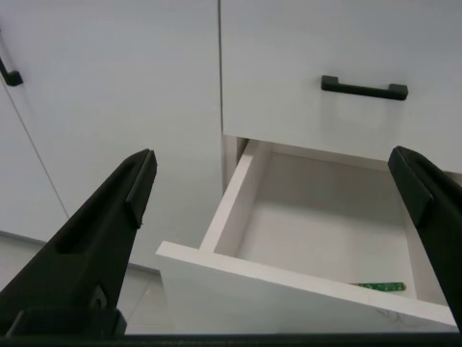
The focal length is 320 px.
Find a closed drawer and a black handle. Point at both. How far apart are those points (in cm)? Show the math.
Closed drawer: pixel (330, 58), depth ~ 38.2 cm
Black handle: pixel (364, 89), depth ~ 37.5 cm
Offset in the image plane ~ 5.5 cm
Depth offset = 38.2 - 37.5 = 0.7 cm
Total distance = sqrt(offset in the image plane**2 + depth offset**2) = sqrt(5.5**2 + 0.7**2) = 5.5 cm
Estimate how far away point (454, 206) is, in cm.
9.8
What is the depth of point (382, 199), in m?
0.63
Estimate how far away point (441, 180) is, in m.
0.11
